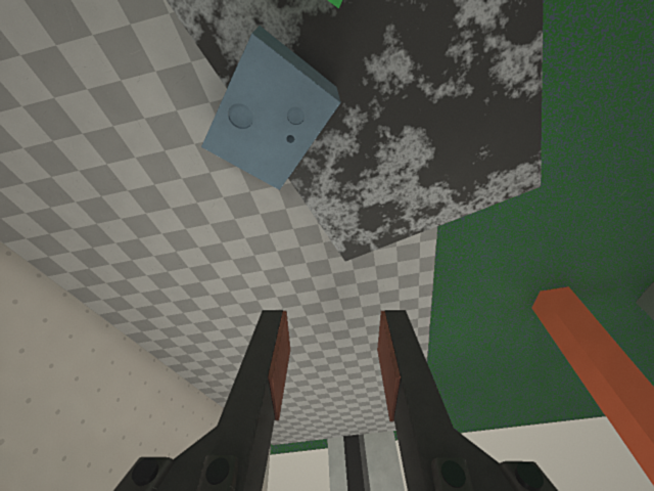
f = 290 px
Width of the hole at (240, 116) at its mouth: 26 mm
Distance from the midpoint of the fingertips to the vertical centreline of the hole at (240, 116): 80 mm
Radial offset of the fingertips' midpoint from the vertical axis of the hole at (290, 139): 44 mm
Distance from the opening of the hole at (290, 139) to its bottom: 7 mm
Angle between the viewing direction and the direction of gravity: 43°
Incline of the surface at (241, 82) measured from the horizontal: 0°
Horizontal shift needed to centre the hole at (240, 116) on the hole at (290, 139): 56 mm
